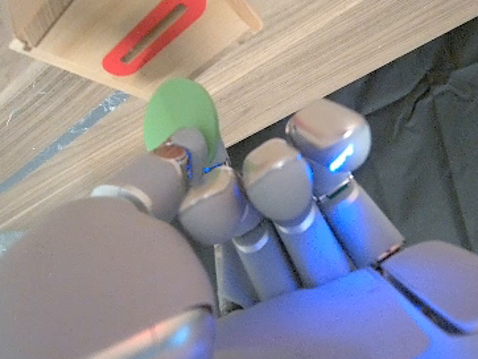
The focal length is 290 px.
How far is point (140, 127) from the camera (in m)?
0.388
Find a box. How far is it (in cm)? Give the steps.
Position in the image: (126, 25)
Edges: (13, 38), (240, 38)
Size in the image = 240 - 13 = 227 px
Physical size ~ 10.7 cm
Depth = focal length * physical size / size in the image = 290 * 10.7 / 227 = 13.7 cm
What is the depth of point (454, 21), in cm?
39.8
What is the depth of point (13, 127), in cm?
31.2
